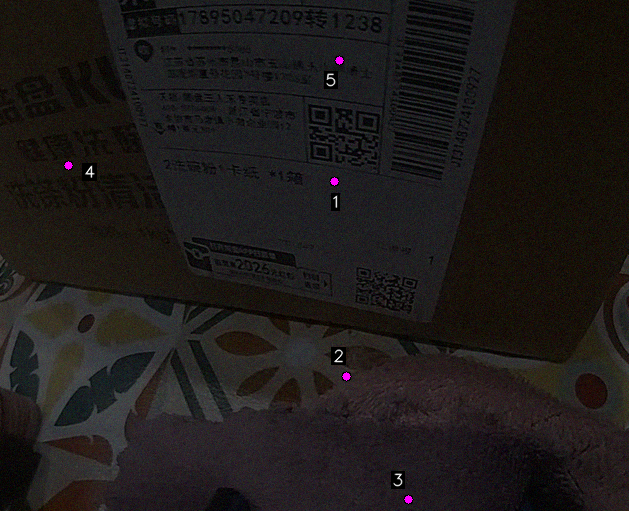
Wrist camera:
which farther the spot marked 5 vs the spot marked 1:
the spot marked 1
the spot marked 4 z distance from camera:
12 cm
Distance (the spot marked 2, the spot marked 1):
6 cm
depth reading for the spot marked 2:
14 cm
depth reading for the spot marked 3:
9 cm
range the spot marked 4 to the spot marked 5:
8 cm
